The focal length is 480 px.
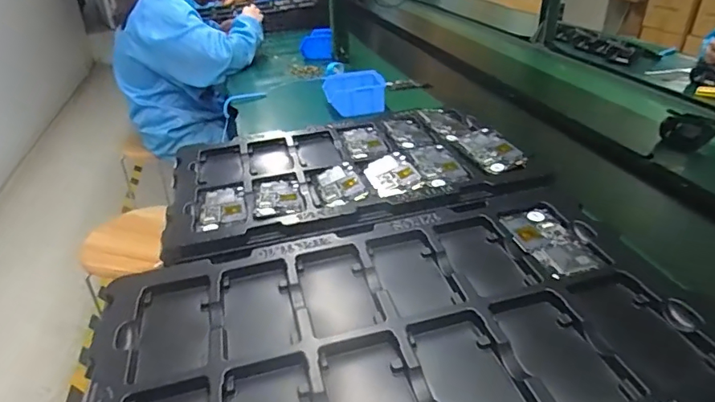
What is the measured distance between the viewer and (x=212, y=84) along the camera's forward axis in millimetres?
1448

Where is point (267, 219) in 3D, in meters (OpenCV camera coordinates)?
(-0.121, 0.024, 0.648)

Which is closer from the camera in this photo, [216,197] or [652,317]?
[652,317]

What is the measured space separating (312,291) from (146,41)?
121.9cm

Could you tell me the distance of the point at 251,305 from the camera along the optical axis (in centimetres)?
52.2

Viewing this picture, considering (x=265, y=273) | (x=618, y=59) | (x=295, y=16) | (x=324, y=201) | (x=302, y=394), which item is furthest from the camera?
(x=295, y=16)

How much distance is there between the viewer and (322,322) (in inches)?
20.87

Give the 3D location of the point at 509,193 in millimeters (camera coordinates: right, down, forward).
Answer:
(207, -10, 654)

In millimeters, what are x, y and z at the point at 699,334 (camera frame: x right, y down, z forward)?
(297, 116, 419)

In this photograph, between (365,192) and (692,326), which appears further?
(365,192)

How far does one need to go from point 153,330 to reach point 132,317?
0.085 ft

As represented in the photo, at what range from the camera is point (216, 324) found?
0.49 meters

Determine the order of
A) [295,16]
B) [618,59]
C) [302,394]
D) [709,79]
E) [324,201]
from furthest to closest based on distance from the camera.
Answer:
[295,16] → [618,59] → [709,79] → [324,201] → [302,394]

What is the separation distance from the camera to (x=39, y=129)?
7.677 ft

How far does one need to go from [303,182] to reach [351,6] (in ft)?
6.10

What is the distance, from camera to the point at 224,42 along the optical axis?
4.610ft

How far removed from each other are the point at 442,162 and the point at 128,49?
3.819 ft

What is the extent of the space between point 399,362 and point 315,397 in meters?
0.08

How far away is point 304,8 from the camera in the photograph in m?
2.05

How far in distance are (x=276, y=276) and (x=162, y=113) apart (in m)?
1.14

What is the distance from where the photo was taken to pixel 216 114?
1529mm

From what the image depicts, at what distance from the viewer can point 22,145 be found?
7.338ft

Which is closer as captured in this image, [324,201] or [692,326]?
[692,326]
